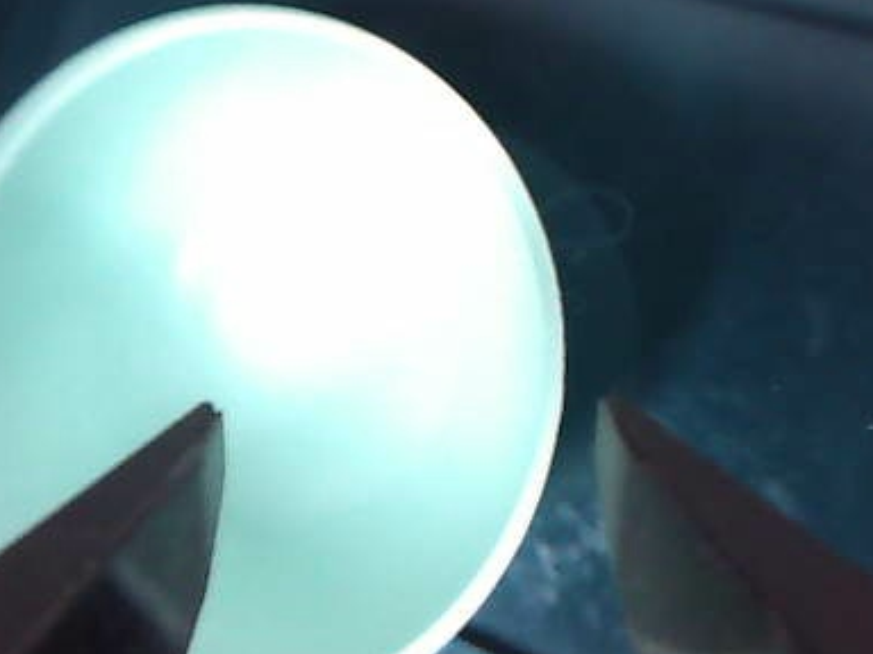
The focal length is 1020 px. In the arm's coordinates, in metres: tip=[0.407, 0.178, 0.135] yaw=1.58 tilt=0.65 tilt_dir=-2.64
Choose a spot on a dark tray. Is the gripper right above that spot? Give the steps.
Dark tray: at (844, 175)
Going straight down, the gripper lands at: (509, 425)
Error right in the image ≈ 0.056 m
Error up in the image ≈ 0.048 m
Image right, in the arm's axes = (cos(yaw), sin(yaw)) = (cos(1.58), sin(1.58)) = (-0.009, 1.000)
Image up, in the arm's axes = (-sin(yaw), cos(yaw)) = (-1.000, -0.009)
Move = error right · image right + error up · image up = 0.056 · (-0.009, 1.000) + 0.048 · (-1.000, -0.009) = (-0.049, 0.056) m
Target = tip + move = (0.407, 0.178) + (-0.049, 0.056) = (0.358, 0.234) m
Distance to move = √((-0.049)² + 0.056²) = 0.074 m
Lined up (within 0.02 m)? 0.074 ≥ 0.02, so no
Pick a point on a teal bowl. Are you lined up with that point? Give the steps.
Teal bowl: at (242, 210)
Going straight down, the gripper lands at: (509, 425)
Error right in the image ≈ -0.070 m
Error up in the image ≈ 0.046 m
Image right, in the arm's axes = (cos(yaw), sin(yaw)) = (cos(1.58), sin(1.58)) = (-0.009, 1.000)
Image up, in the arm's axes = (-sin(yaw), cos(yaw)) = (-1.000, -0.009)
Move = error right · image right + error up · image up = -0.070 · (-0.009, 1.000) + 0.046 · (-1.000, -0.009) = (-0.045, -0.070) m
Target = tip + move = (0.407, 0.178) + (-0.045, -0.070) = (0.362, 0.108) m
Distance to move = √((-0.045)² + (-0.070)²) = 0.083 m
Lined up (within 0.02 m)? 0.083 ≥ 0.02, so no
